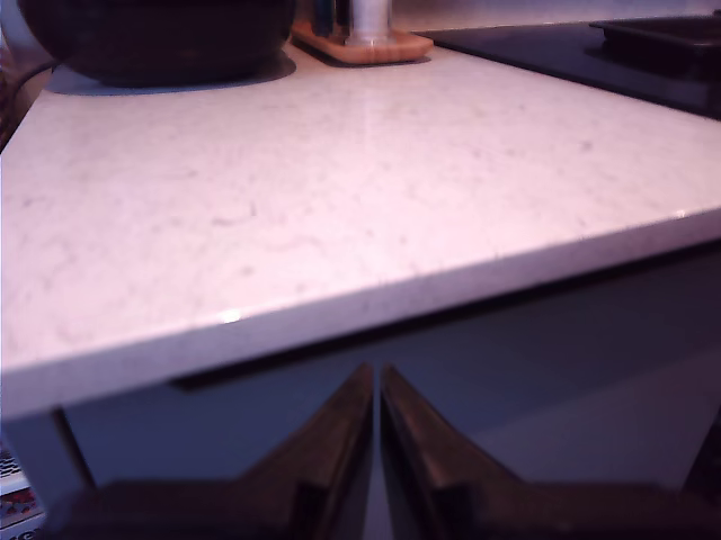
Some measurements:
[INFO] the counter at (338, 191) distance from lens: 25.6 cm
[INFO] d_depth(pixel (208, 232), pixel (108, 342)): 6.5 cm
[INFO] camera-to-pixel (281, 165) distance: 29.2 cm
